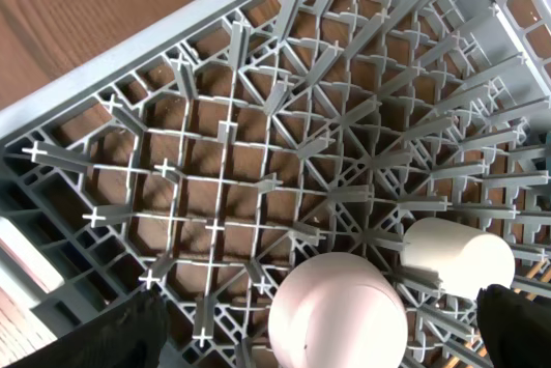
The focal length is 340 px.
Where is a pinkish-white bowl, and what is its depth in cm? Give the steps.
Location: (336, 312)
Endpoints: (269, 312), (405, 312)
Size in pixels = 405 − 269 = 136 px
Physical size ≈ 11.1 cm
Depth = focal length × physical size ÷ size in pixels = 340 × 11.1 ÷ 136 = 27.8 cm
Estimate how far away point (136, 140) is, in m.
0.290
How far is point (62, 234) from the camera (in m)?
0.274
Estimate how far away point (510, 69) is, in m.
0.391
